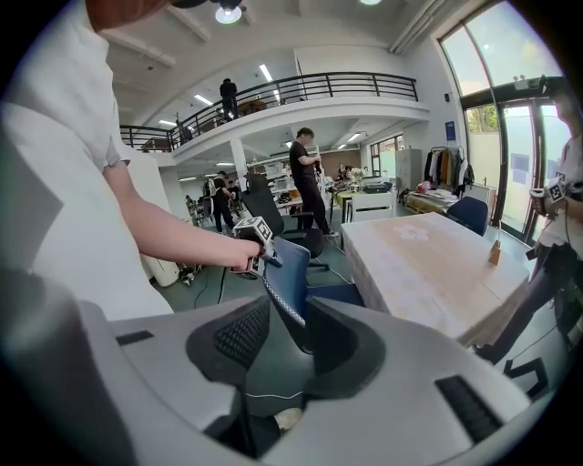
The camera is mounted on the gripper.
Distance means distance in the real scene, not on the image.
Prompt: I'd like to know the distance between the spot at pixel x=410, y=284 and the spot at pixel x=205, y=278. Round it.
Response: It comes to 218 centimeters.

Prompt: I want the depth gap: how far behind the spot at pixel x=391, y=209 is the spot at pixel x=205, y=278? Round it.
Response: Looks like 77 centimeters.

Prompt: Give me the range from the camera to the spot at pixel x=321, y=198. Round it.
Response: Maybe 212 centimeters.

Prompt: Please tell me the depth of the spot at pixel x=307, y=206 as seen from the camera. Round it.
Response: Its depth is about 216 centimeters.

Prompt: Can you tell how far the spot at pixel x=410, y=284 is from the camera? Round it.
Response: Close to 31 centimeters.

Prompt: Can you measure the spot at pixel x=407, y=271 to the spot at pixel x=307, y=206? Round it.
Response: It comes to 188 centimeters.

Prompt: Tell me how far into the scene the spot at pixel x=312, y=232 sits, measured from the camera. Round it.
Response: The depth is 148 centimeters.

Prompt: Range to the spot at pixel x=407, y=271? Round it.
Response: About 35 centimeters.

